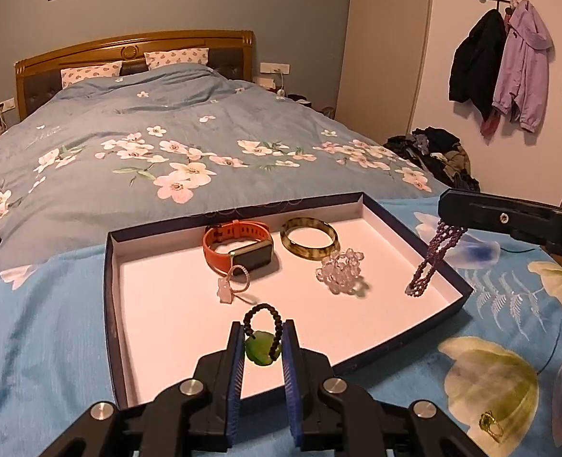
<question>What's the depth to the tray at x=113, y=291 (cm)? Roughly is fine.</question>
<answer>20 cm</answer>
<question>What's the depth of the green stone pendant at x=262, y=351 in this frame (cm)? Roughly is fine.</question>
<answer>12 cm</answer>
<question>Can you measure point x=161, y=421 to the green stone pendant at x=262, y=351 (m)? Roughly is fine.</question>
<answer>0.06 m</answer>
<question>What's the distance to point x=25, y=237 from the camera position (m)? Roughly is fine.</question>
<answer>0.34 m</answer>
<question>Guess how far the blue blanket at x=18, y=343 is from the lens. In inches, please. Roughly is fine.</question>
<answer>6 in</answer>
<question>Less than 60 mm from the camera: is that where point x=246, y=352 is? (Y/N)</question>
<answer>N</answer>
